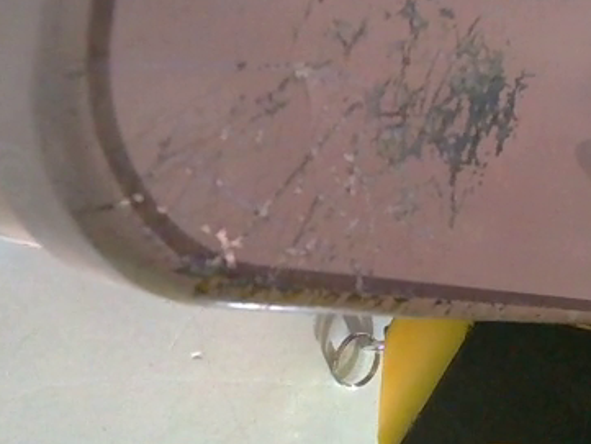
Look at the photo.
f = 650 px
the point at column 513, row 300 depth: 7.1 centimeters
the point at column 505, row 2 z distance from camera: 6.7 centimeters
the point at column 313, row 205 distance to camera: 5.3 centimeters
depth to the point at column 503, row 181: 6.8 centimeters
